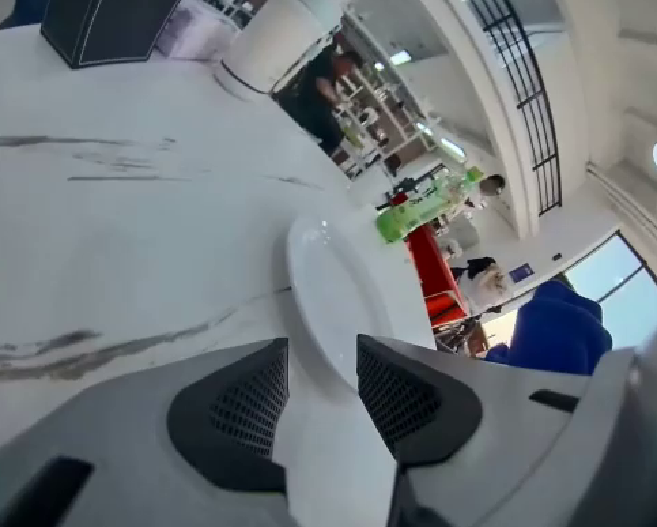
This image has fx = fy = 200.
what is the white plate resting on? the white table
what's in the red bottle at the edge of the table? the bottle is green, not red
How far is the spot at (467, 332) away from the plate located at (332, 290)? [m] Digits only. 3.91
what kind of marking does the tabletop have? grey marble-like streaks
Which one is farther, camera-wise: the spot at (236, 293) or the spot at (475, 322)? spot at (475, 322)
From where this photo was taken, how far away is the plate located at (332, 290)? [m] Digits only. 0.19
